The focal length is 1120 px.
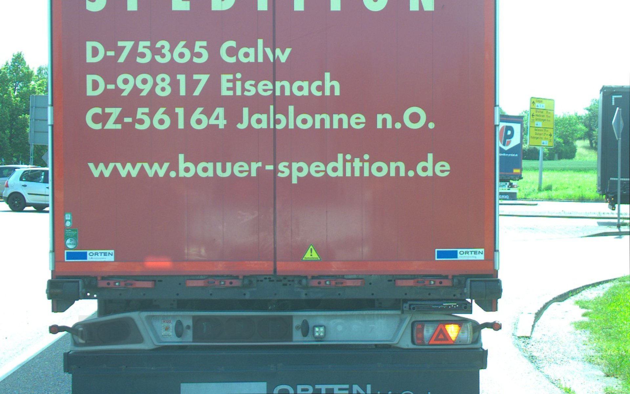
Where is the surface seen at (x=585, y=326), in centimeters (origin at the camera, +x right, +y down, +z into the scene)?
(279, 136, 1150)

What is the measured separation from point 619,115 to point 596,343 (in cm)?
2287

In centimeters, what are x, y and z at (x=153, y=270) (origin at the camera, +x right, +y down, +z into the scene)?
(-89, 43, 631)

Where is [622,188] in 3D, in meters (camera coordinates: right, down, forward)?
(8.90, -0.12, 32.31)

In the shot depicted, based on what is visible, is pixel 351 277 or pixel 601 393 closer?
pixel 351 277

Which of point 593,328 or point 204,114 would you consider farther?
point 593,328

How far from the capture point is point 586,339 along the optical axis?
10.9m

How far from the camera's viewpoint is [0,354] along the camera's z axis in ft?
30.7

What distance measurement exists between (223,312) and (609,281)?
932cm

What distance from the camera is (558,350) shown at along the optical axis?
1027 centimetres

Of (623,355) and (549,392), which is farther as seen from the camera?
(623,355)

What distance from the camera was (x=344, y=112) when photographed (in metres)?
6.32

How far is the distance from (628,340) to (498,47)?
205 inches

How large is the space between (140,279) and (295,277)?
87cm

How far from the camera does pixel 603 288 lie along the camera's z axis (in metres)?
15.4

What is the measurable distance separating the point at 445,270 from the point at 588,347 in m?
4.64

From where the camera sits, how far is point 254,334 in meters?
6.52

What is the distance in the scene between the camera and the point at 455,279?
637cm

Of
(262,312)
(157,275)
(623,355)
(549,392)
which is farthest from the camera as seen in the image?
(623,355)

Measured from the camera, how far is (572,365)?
31.0ft

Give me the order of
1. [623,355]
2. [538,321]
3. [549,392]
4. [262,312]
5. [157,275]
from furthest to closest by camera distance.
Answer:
[538,321] > [623,355] > [262,312] > [549,392] > [157,275]

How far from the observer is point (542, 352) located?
10106mm

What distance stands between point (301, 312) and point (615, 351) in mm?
3194
